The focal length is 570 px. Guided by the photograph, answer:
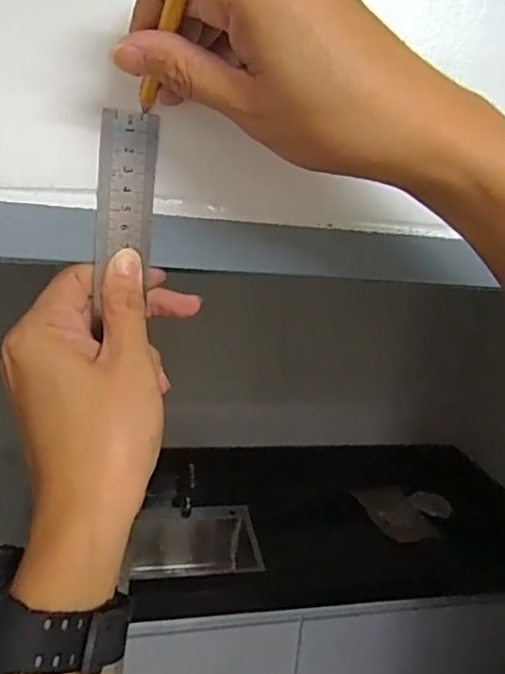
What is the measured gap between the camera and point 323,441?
264.7 centimetres

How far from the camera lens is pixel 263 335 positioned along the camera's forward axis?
264.9cm

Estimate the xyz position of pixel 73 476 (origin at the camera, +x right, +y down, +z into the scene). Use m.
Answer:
(-0.076, 0.059, 0.250)

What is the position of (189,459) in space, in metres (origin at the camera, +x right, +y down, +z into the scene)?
(-0.300, 0.577, 2.776)

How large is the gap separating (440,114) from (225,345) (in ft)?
8.352

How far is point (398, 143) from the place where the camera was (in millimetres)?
209

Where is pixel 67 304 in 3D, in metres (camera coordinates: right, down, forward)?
(-0.091, -0.017, 0.282)

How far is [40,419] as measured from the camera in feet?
0.846

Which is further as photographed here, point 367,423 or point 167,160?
point 367,423

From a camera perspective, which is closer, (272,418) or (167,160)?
(167,160)

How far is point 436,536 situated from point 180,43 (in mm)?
2522

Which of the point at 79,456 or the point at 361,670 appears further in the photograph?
the point at 361,670

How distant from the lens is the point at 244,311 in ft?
8.746

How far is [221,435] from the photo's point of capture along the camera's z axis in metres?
2.780

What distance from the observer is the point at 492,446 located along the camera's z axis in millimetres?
2241

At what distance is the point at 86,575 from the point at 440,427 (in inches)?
89.65

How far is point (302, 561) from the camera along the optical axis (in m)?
2.682

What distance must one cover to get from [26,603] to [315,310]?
7.646ft

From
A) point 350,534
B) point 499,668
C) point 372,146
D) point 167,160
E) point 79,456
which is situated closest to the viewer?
point 372,146

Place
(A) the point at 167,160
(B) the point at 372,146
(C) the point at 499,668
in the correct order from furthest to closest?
(C) the point at 499,668 → (A) the point at 167,160 → (B) the point at 372,146

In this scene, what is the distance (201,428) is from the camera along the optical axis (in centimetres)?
281.3

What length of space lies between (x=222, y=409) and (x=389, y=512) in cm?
88.6

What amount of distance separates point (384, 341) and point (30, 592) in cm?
226.2
